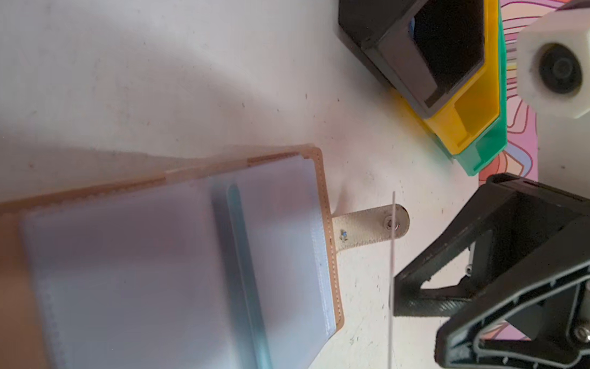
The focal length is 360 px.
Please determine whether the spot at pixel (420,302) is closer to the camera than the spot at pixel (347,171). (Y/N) Y.
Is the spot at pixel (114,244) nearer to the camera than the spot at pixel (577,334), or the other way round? The spot at pixel (114,244).
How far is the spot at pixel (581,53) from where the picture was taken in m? Approximately 0.121 m.
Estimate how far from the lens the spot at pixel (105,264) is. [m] Approximately 0.111 m.
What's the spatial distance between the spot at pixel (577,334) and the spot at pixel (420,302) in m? Approximately 0.072 m.
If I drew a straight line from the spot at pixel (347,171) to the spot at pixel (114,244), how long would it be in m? Approximately 0.150 m.
